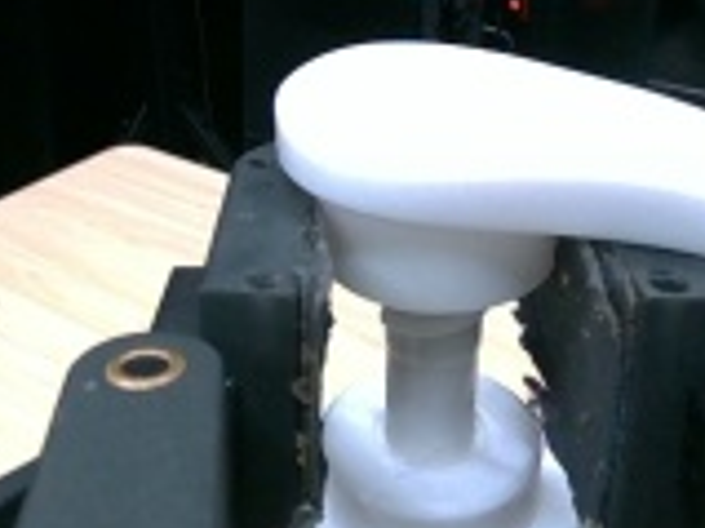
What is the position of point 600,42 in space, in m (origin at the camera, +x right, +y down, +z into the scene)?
(0.508, -0.454, 1.940)

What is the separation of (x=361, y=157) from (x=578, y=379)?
2.9 cm

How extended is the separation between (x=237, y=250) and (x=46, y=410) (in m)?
0.466

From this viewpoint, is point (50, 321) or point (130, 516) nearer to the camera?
point (130, 516)

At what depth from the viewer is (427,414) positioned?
3.85 inches

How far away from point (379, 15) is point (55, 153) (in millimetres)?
642

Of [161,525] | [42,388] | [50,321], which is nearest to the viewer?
[161,525]

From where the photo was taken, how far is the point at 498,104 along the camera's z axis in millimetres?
89

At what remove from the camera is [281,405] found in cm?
8.0

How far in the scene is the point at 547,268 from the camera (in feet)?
0.305

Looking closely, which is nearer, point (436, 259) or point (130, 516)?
point (130, 516)

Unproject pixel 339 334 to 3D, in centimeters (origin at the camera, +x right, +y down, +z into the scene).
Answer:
(-0.8, 4.0, 56.6)

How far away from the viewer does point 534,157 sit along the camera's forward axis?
0.269 ft

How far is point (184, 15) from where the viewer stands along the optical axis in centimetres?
163.7

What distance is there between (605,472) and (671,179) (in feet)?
0.084

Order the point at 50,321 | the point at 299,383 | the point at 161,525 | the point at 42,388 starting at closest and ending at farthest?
1. the point at 161,525
2. the point at 299,383
3. the point at 42,388
4. the point at 50,321

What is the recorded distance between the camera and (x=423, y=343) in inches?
3.74

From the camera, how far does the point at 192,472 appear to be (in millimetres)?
61

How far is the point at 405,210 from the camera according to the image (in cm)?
8.4

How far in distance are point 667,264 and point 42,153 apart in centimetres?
175.4

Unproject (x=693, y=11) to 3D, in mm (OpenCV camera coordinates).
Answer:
(720, -533, 1991)

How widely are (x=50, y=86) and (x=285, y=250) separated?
171.8cm
